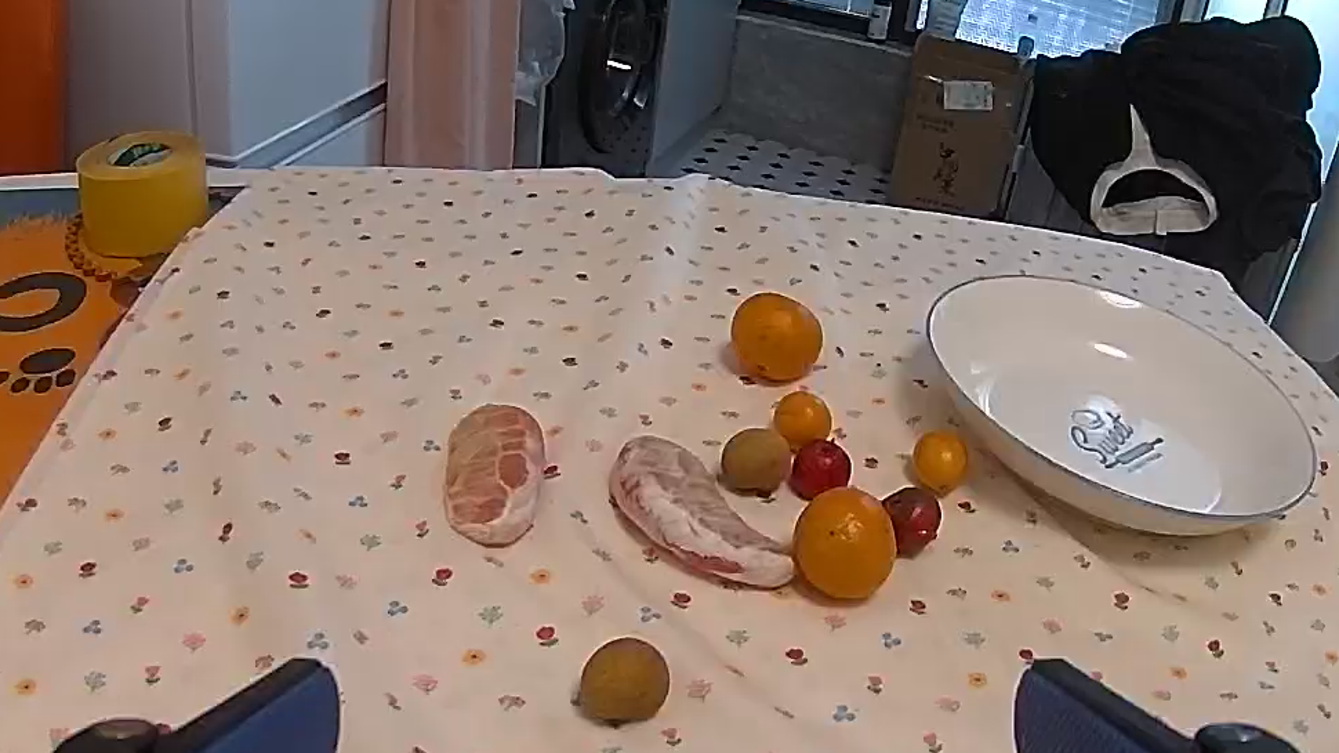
To grasp the small brownish-yellow round fruit at pixel (626, 676), what opening width is needed in cm? Return JSON.
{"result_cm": 2.8}

What's the distance between the small brownish-yellow round fruit at pixel (626, 676) and the white bowl at pixel (1102, 395) in cm? Return JSON.
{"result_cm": 33.2}

